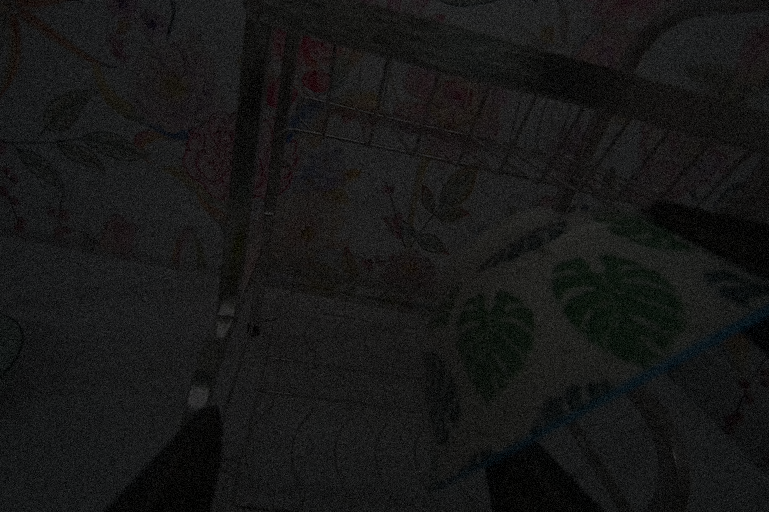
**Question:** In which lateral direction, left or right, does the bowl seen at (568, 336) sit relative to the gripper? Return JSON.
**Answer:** {"value": "right"}

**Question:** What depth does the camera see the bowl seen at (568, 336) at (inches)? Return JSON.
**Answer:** {"value_in": 3.1}

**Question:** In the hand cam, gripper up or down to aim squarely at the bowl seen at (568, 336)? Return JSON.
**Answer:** {"value": "up"}

